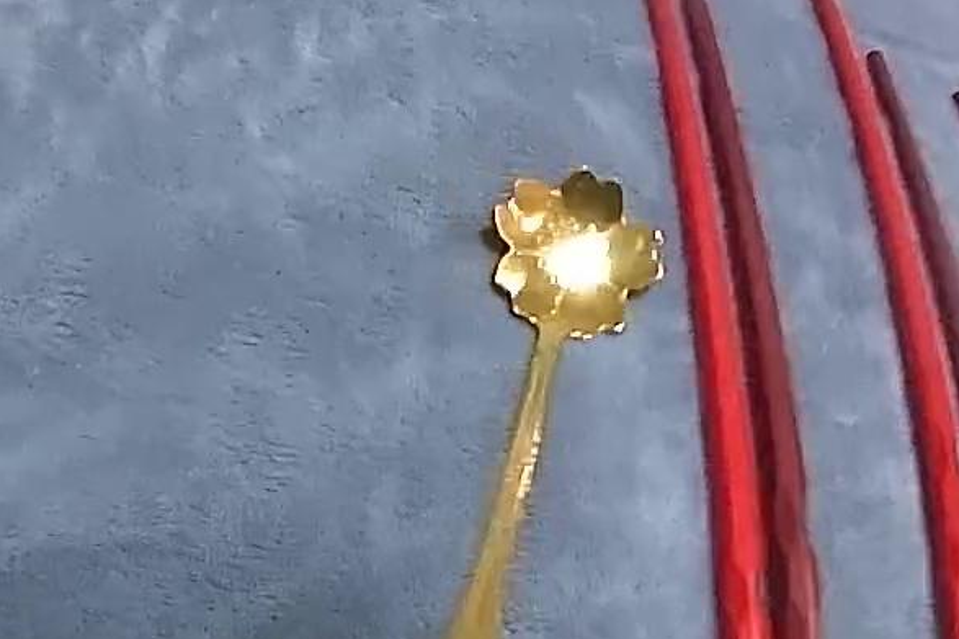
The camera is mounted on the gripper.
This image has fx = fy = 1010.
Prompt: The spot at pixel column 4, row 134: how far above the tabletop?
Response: Its height is 0.0 cm.

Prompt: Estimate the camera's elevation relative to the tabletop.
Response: It's 12.9 cm up.

